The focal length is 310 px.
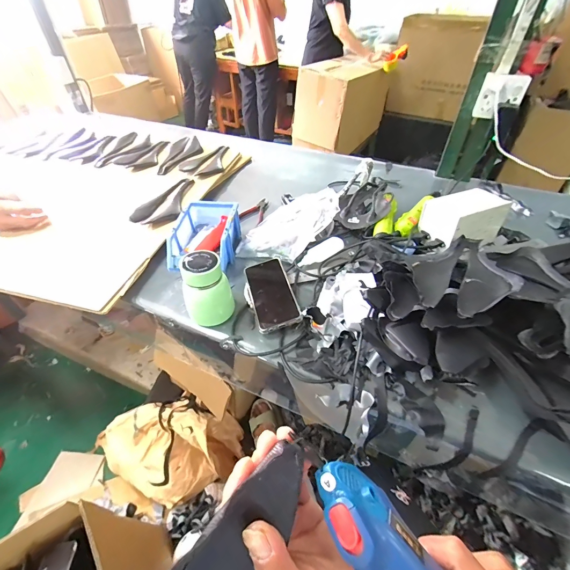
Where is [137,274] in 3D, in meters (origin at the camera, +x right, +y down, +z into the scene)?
(-0.295, -0.021, 0.614)

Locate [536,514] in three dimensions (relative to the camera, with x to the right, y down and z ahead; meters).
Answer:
(0.360, 0.329, 0.439)

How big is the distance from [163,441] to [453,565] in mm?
980

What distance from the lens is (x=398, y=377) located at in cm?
46.7

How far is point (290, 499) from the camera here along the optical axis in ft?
0.639

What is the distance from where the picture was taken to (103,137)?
1.112m

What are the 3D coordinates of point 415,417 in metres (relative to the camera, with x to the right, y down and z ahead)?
(0.183, 0.186, 0.430)

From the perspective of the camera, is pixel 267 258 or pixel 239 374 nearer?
pixel 267 258

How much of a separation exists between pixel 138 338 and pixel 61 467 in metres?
0.526

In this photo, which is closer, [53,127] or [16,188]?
[16,188]

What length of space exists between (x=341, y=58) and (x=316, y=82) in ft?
1.774

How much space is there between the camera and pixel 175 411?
904 millimetres

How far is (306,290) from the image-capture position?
0.624 meters

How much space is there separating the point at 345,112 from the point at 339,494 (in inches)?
100.70

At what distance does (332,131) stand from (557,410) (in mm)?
1768

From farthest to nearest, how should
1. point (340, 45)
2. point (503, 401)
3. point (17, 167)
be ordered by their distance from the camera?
point (340, 45), point (17, 167), point (503, 401)

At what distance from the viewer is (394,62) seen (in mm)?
1863

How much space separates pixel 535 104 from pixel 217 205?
8.109 feet

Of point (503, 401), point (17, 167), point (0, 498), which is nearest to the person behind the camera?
point (503, 401)

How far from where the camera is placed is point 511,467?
1.335 ft

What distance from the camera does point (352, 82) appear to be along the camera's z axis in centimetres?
214.0

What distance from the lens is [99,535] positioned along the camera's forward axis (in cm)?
57.8

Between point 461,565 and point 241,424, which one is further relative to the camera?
point 241,424
